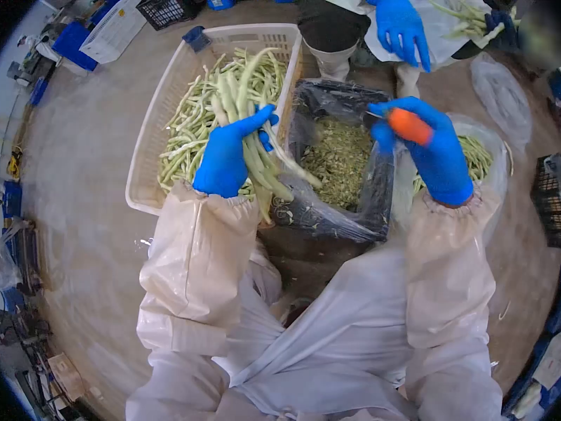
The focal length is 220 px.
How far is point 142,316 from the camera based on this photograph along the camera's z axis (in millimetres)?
213

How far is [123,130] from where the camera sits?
3.695 ft

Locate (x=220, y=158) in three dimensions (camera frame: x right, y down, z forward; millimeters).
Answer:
(-68, -59, 233)

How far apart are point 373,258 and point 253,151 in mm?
304

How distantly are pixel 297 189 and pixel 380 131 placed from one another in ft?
1.069

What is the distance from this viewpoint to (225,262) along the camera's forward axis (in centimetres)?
24.8

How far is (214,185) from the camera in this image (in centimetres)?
23.5

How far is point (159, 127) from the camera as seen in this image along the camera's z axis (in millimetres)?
526

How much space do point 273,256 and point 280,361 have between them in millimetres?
448

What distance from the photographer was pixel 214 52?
563mm

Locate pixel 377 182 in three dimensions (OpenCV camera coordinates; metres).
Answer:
(0.265, -0.078, 0.544)

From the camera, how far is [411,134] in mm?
168

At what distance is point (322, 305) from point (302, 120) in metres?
0.465

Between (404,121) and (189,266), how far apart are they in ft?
0.899

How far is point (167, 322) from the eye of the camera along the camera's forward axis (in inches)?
8.65

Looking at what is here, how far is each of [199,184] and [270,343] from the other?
0.318 m

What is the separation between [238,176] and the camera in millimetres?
261

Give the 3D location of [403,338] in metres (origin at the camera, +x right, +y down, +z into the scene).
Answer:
(0.208, 0.219, 0.274)
